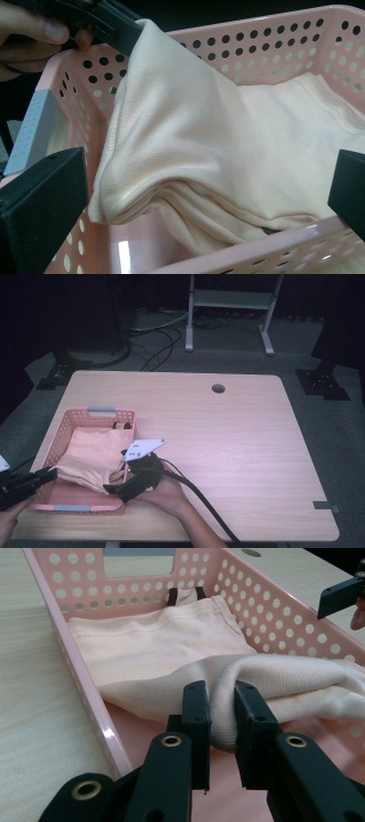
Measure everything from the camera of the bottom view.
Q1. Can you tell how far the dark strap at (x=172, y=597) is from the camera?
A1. The camera is 29.4 cm from the dark strap at (x=172, y=597).

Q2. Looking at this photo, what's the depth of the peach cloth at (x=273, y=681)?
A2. Roughly 10.0 cm.

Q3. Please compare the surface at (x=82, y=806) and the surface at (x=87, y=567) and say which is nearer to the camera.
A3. The surface at (x=82, y=806) is closest.

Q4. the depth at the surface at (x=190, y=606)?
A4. Somewhere near 29.3 cm.

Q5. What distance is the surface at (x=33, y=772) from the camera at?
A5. I'd estimate 16.8 cm.

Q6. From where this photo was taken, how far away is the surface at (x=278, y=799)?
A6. Maybe 6.6 cm.

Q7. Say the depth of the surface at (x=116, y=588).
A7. 27.0 cm or so.

